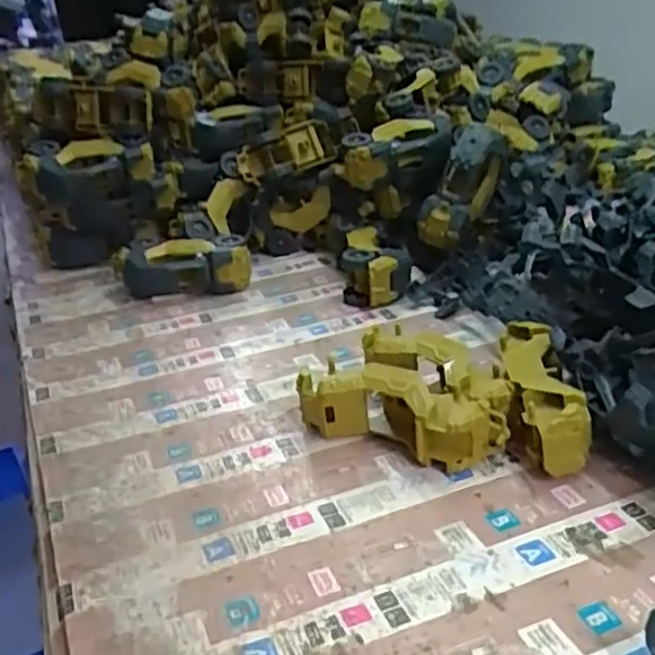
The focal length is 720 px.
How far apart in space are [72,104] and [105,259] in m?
0.233

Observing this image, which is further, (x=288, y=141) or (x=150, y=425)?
(x=288, y=141)

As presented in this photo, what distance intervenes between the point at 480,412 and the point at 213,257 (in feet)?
1.556

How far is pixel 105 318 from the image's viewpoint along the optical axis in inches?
34.99

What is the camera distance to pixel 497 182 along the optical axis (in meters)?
0.939

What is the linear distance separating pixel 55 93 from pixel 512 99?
698 mm

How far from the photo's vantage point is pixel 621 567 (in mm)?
465

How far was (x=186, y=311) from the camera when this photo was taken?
2.925ft

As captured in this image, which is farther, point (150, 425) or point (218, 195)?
point (218, 195)

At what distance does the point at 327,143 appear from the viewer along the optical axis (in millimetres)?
1012

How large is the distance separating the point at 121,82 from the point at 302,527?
901 millimetres

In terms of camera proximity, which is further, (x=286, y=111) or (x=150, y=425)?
(x=286, y=111)

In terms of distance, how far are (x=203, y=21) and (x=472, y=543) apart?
1195mm

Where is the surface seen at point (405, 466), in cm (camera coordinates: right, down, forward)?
(6.2, 11.0, 57.5)

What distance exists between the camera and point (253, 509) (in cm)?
54.1

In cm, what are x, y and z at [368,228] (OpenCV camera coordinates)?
(5.3, -13.0, 95.5)

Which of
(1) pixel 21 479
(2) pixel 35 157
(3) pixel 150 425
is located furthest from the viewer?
(1) pixel 21 479

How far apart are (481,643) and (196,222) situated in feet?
2.347

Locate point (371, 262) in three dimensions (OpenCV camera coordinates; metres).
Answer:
(0.051, -0.076, 0.842)

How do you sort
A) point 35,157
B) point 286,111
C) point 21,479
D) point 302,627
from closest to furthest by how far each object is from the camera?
point 302,627, point 35,157, point 286,111, point 21,479

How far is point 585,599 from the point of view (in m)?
0.444

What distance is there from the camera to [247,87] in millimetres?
1225

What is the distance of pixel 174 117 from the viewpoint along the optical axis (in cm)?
119.2
